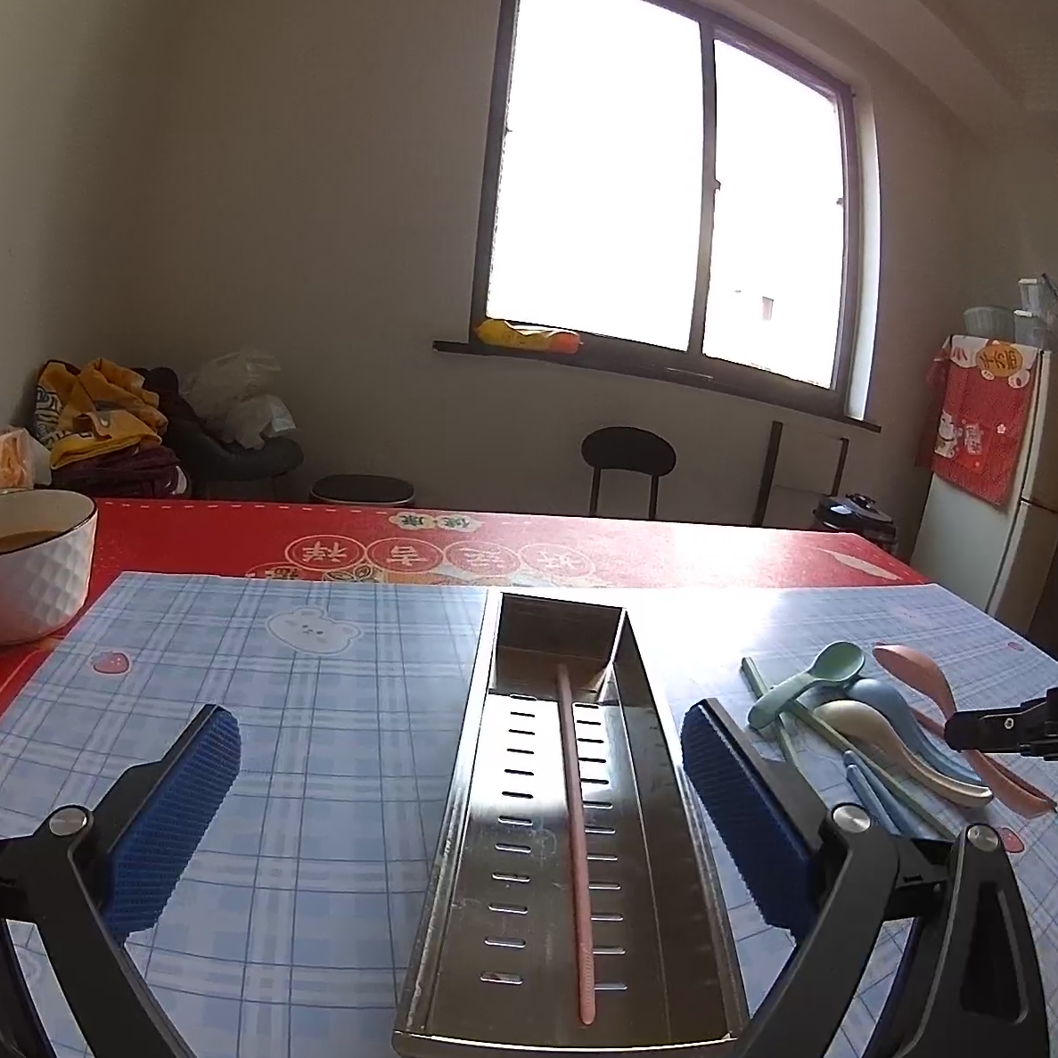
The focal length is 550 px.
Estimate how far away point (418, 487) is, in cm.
134.4
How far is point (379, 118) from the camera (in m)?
1.022
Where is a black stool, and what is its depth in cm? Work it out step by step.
Location: (339, 488)
Edges: (312, 487), (414, 492)
Apparent size = √((414 − 312)² + (492 − 487)²) = 102 px
Actual size ≈ 22.5 cm
Distance = focal length × actual size / apparent size = 550 × 22.5 / 102 = 121.3 cm
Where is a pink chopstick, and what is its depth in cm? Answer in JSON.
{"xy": [561, 673], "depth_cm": 32.7}
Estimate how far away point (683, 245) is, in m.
1.354
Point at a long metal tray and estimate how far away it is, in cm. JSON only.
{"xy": [487, 995], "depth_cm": 13.7}
